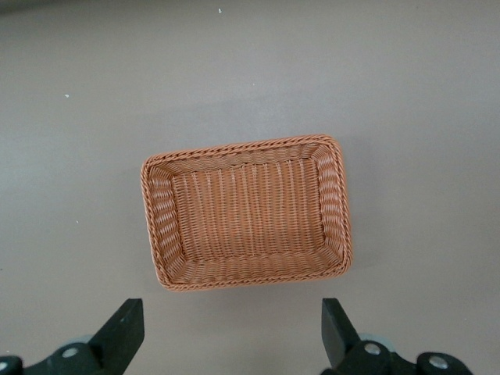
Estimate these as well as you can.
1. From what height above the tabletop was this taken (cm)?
57.1
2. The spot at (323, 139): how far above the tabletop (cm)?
6.3
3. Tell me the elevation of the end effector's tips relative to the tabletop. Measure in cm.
41.3
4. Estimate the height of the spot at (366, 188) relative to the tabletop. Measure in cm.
0.0
